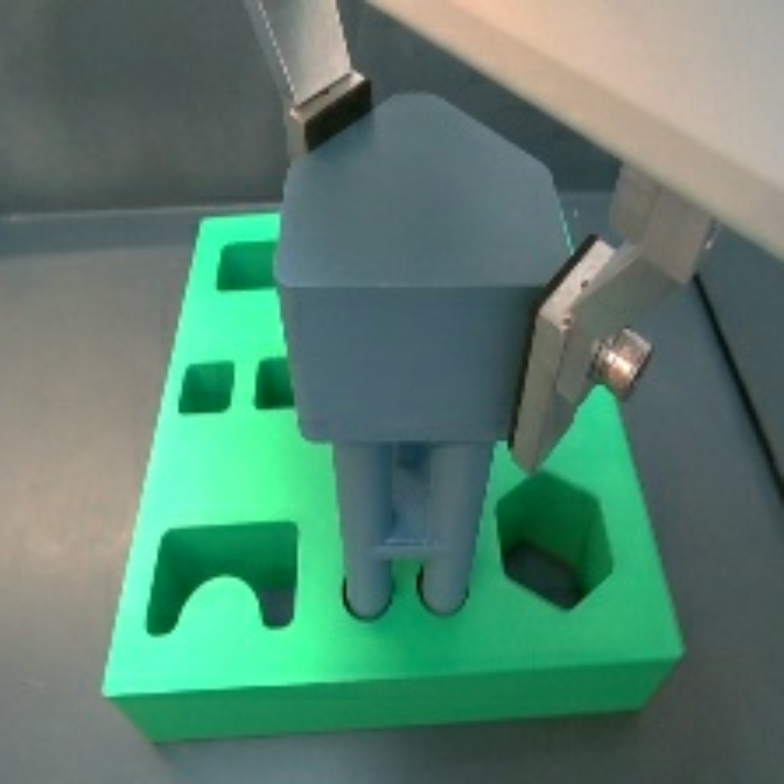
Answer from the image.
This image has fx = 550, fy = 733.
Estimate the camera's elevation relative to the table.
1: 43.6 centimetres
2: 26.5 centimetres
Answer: 2
